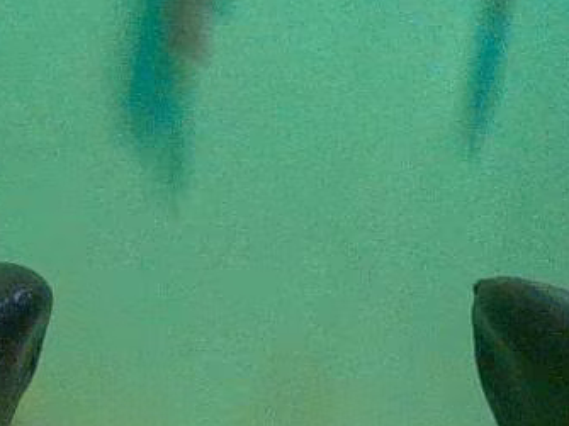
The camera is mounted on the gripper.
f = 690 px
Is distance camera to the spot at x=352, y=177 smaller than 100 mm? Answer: no
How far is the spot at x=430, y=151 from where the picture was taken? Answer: 184 mm
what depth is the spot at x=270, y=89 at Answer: 136 mm
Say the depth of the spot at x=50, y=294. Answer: 98 mm
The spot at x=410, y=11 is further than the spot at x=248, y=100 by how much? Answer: 26 mm
